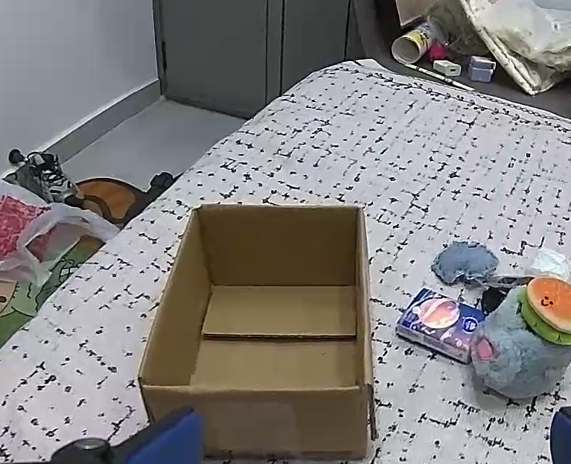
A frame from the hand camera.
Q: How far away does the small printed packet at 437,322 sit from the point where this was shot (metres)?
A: 0.464 metres
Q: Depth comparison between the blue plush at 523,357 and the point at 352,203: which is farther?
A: the point at 352,203
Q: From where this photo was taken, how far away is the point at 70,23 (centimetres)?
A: 146.0 centimetres
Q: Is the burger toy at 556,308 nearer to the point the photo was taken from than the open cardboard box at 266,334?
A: yes
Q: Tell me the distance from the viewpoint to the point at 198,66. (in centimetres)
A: 179.9 centimetres
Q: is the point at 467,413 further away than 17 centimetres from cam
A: yes
